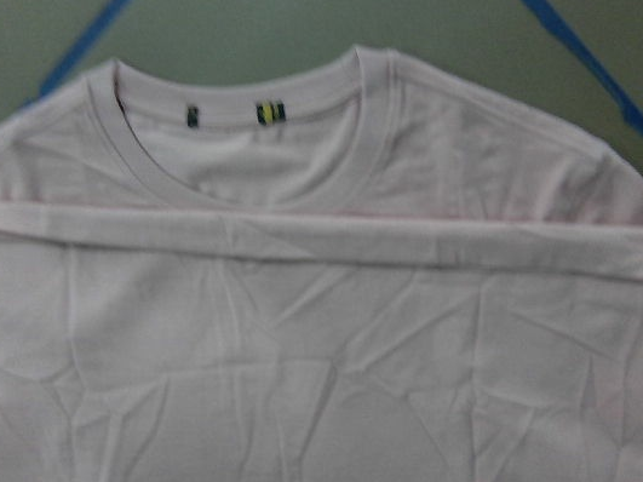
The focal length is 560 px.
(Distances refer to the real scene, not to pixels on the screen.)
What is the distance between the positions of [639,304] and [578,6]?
17.5 centimetres

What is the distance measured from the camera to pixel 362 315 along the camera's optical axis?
0.356 metres

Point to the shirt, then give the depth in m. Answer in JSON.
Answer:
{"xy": [309, 376], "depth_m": 0.369}

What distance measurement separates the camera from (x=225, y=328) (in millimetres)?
373

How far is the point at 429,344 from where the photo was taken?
352 millimetres

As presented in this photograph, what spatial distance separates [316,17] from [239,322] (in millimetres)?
197

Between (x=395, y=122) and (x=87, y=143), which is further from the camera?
(x=87, y=143)

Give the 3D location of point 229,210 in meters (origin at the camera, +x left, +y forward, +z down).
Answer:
(0.059, 0.361, -0.020)

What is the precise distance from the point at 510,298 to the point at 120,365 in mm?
264

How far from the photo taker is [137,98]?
0.359 metres

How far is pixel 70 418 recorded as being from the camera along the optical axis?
0.406 m

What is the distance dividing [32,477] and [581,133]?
446 millimetres

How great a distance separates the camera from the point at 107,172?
0.370m

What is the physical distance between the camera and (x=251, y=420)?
1.246 ft

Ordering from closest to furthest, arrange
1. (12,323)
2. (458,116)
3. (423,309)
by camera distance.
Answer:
1. (458,116)
2. (423,309)
3. (12,323)

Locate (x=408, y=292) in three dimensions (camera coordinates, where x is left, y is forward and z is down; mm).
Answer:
(-55, 349, 32)

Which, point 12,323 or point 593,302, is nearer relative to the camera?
point 593,302

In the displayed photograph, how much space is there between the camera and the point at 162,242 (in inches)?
14.59
